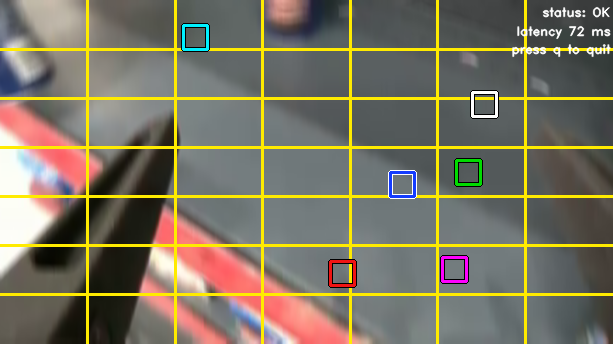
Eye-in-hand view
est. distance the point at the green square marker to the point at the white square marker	88mm
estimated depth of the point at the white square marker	442mm
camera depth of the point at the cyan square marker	512mm
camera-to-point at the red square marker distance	347mm
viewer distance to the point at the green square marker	396mm
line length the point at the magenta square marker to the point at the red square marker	85mm
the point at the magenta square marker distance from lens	345mm
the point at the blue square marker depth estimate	391mm
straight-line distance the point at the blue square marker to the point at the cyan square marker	290mm
